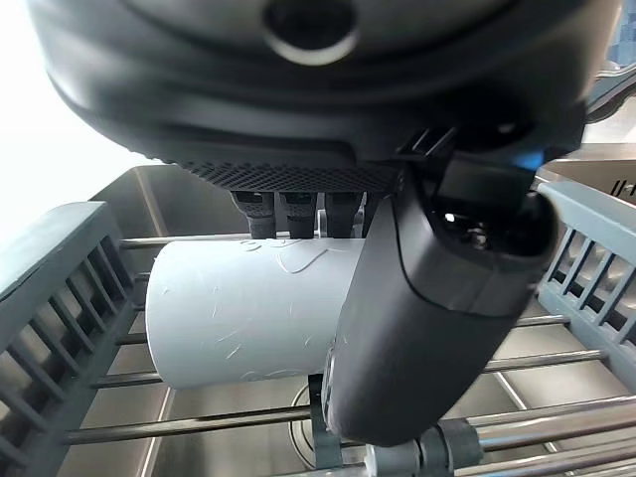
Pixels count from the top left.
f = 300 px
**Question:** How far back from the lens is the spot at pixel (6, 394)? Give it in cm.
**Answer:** 11.1 centimetres

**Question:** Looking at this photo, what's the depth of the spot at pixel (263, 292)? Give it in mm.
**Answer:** 114 millimetres

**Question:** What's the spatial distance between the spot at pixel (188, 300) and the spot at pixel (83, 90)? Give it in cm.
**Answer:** 7.9 centimetres

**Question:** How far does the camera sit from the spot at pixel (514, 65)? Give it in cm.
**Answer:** 4.2 centimetres

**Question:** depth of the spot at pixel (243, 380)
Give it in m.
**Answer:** 0.120 metres

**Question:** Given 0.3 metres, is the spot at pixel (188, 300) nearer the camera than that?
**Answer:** yep

